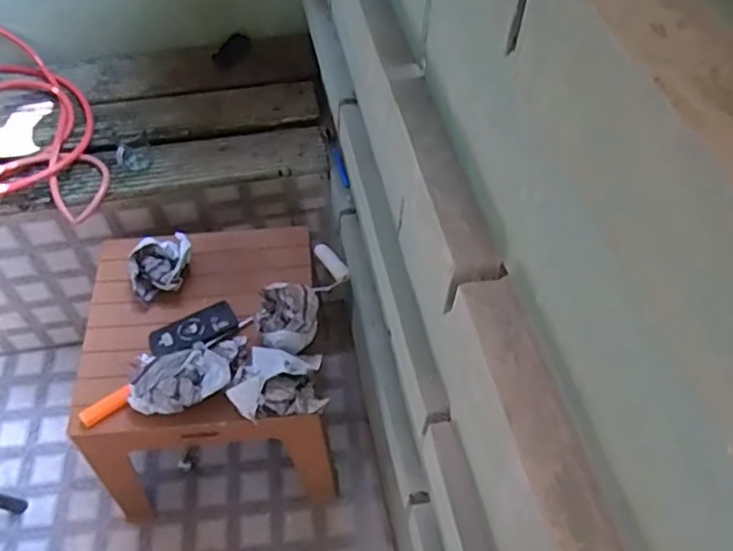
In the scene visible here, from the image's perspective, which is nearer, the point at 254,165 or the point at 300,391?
the point at 300,391

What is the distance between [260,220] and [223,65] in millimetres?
400

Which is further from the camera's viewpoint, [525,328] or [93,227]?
[93,227]

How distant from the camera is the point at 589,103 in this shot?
0.28 m

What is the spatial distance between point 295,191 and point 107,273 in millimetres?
458

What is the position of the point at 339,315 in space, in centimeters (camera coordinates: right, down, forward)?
(-7.8, 11.3, 178.1)

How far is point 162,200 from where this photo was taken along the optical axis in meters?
1.42

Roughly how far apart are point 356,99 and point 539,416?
77.7 centimetres

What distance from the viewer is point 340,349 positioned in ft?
5.76

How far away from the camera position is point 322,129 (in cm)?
143.9

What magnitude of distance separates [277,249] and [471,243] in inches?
33.31

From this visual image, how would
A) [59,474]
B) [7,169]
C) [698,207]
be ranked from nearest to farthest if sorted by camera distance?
[698,207], [7,169], [59,474]

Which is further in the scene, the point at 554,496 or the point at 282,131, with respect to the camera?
the point at 282,131

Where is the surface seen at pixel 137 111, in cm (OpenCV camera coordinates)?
(-55.7, -39.8, 151.6)

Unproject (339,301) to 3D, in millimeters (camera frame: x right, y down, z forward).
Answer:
(-79, 77, 1808)

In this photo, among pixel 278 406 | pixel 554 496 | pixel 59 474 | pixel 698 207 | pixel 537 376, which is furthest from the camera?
pixel 59 474

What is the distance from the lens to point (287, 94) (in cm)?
154.2

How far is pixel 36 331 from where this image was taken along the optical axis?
5.576 ft

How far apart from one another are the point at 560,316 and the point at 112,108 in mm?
1363

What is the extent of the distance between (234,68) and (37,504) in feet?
3.80

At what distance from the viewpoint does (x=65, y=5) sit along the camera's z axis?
1438 millimetres

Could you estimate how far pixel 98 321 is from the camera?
1.23 m

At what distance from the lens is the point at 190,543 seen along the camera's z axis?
4.740 ft
